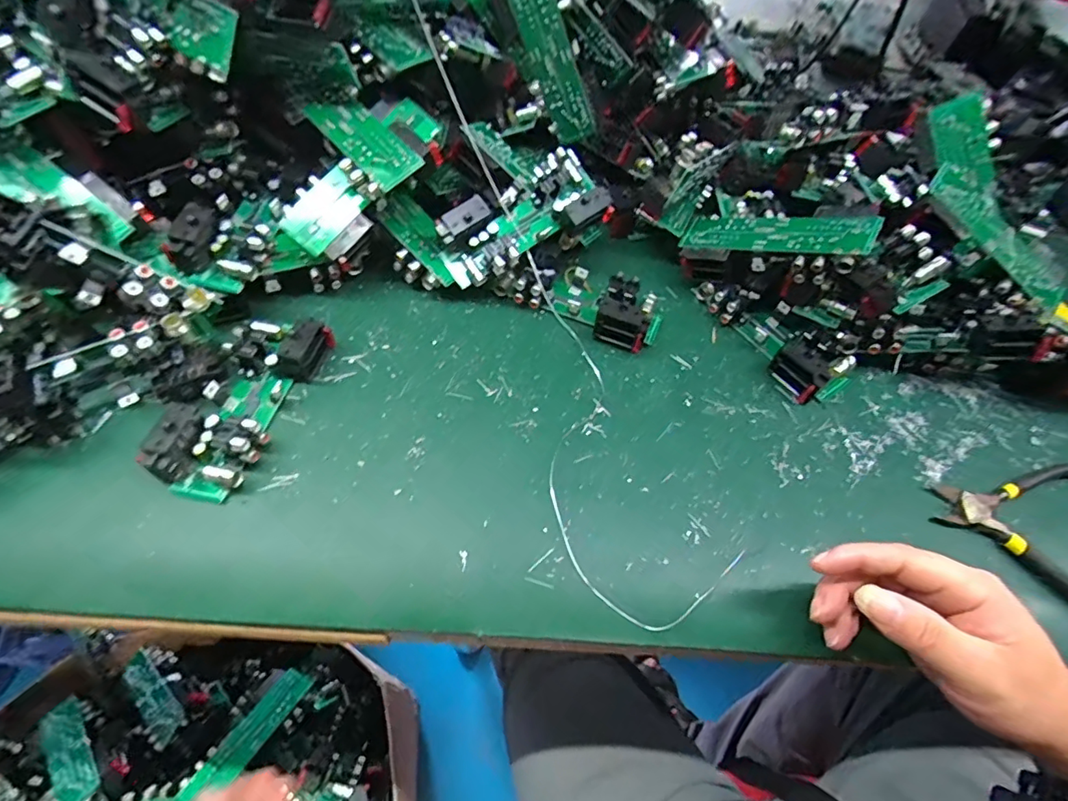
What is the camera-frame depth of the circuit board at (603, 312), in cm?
43.2
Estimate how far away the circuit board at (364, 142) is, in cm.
38.2
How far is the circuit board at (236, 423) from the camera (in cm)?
35.4
